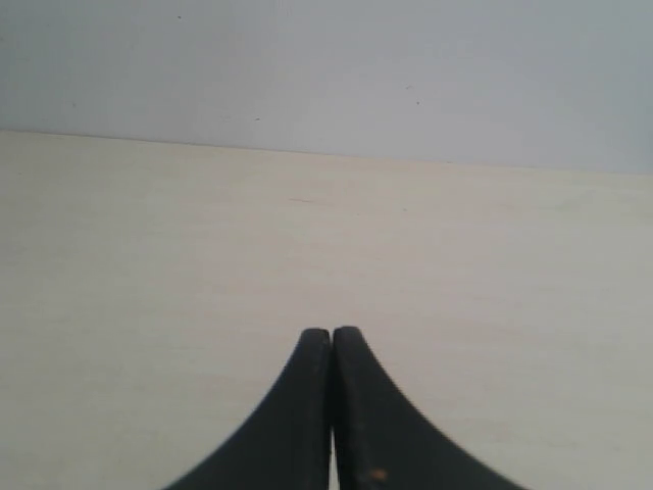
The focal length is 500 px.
### Along the camera's optical axis, how much farther is the spot at (38, 134) than the spot at (47, 328)? Report lengths in mm.
305 mm

### Which is the more faraway one, the spot at (168, 158) or the spot at (503, 444)?
The spot at (168, 158)

### Is the gap between the camera and the spot at (576, 32) smaller than 400 mm?
No

### I need to know if the spot at (91, 146) is closer than 960 mm to the camera.
Yes

### What is the depth value of the spot at (27, 344)? Report lengths in mm.
361 mm

### Distance from the spot at (168, 158) to the spot at (27, 344)? Report lengths in mm.
332 mm

### how far apart the spot at (576, 32) and the spot at (47, 328)
Report lengths in mm.
616 mm

